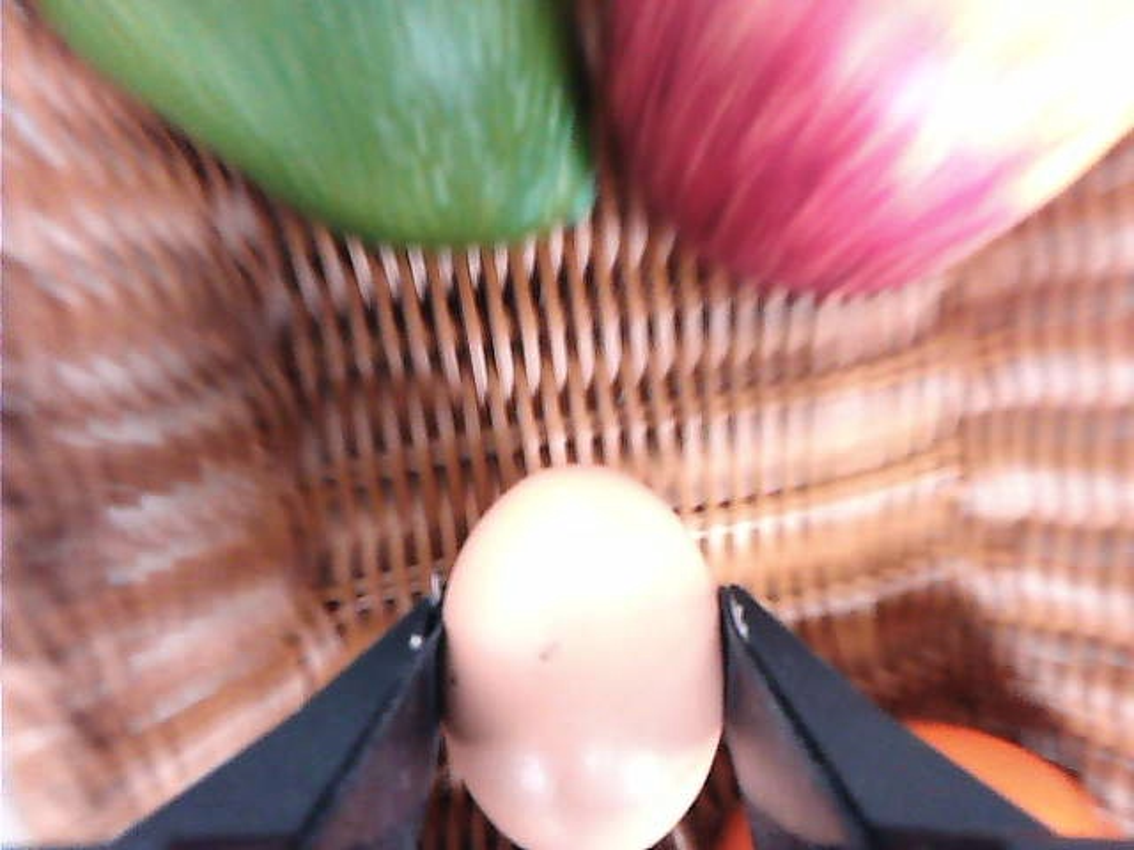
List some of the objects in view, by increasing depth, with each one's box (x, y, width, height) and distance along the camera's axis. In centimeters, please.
1. red apple: [604, 0, 530, 292]; 8.9 cm
2. green vegetable: [41, 0, 553, 244]; 10.4 cm
3. orange fruit: [907, 721, 213, 117]; 13.4 cm
4. brown wicker basket: [2, 2, 1132, 839]; 14.1 cm

